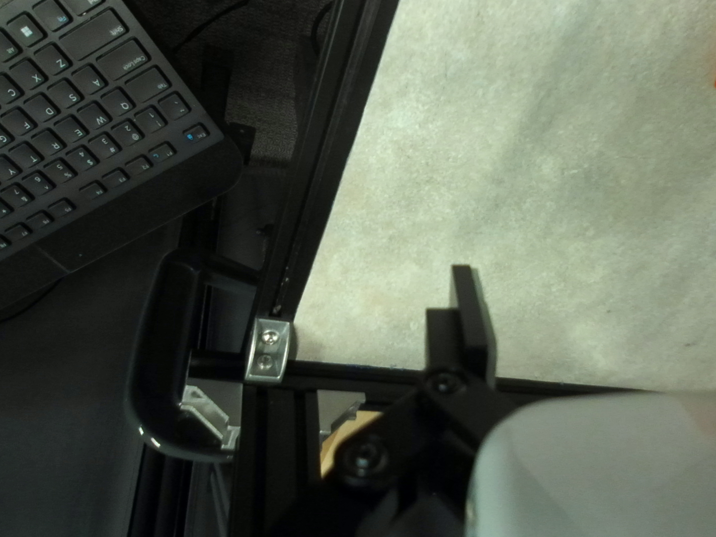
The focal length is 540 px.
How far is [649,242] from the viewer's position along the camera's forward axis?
288 mm

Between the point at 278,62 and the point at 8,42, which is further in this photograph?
the point at 278,62

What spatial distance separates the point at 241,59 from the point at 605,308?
3.059ft

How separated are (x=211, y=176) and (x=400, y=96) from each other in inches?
9.30

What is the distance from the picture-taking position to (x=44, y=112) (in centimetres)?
36.6

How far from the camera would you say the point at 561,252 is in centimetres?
28.4

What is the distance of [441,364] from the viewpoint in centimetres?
11.2

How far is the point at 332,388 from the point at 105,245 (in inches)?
10.09

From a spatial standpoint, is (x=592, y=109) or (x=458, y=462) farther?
(x=592, y=109)

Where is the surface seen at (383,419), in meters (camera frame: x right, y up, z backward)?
(0.005, -0.030, -0.105)

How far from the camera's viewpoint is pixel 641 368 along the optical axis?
367mm

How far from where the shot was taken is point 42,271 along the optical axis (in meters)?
0.463

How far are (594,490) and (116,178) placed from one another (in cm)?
39.9

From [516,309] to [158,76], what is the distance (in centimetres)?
27.0

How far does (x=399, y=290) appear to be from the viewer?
0.286 metres

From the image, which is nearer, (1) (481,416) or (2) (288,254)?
(1) (481,416)

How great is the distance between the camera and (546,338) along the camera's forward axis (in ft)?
1.084

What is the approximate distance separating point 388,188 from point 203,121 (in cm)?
18.9

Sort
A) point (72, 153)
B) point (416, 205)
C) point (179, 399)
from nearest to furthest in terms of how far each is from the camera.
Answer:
point (416, 205), point (179, 399), point (72, 153)

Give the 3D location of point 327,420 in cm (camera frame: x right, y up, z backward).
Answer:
(-1.6, -8.1, -28.8)

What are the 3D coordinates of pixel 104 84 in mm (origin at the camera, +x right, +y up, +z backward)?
(-160, 117, -358)

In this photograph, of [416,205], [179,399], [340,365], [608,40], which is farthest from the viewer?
[340,365]

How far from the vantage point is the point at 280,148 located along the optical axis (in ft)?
3.887
